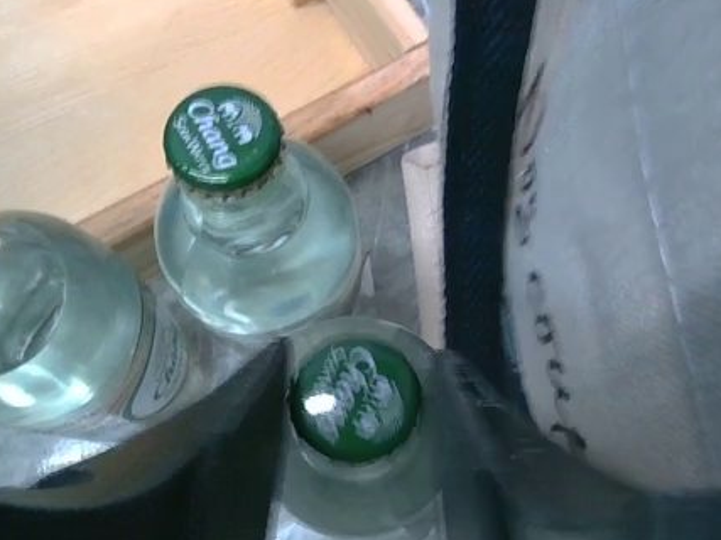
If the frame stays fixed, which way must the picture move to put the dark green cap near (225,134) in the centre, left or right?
right
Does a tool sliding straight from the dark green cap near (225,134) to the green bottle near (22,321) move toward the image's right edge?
no
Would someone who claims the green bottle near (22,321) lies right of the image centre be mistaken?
yes
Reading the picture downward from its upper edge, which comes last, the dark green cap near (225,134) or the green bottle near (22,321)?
the green bottle
